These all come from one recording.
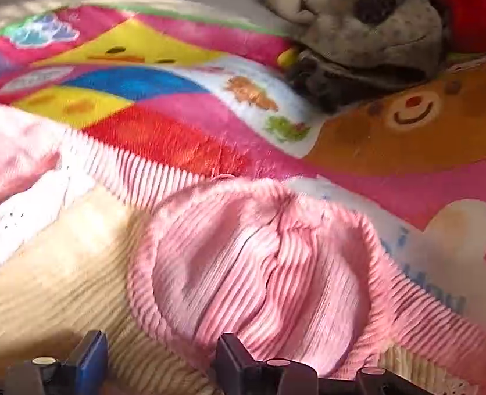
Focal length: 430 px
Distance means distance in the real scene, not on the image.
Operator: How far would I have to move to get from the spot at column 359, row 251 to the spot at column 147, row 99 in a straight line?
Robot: about 18.8 cm
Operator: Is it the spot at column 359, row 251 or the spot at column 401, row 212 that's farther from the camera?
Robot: the spot at column 401, row 212
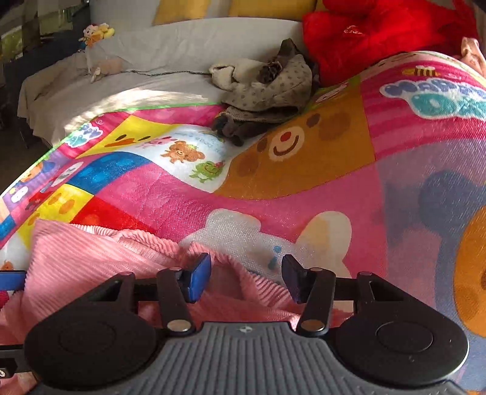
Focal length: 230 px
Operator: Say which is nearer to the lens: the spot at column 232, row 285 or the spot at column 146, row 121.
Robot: the spot at column 232, row 285
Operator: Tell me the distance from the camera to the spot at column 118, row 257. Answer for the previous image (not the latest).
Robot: about 17.7 cm
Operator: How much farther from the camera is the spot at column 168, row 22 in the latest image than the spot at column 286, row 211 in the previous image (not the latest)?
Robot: 70.7 cm
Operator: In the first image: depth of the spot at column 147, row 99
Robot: about 30.2 cm
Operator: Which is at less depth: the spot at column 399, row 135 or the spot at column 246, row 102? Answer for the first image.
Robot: the spot at column 399, row 135
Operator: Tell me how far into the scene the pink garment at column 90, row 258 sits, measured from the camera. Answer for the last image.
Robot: about 11.7 cm
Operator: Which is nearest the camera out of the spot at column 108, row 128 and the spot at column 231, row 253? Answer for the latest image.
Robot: the spot at column 231, row 253
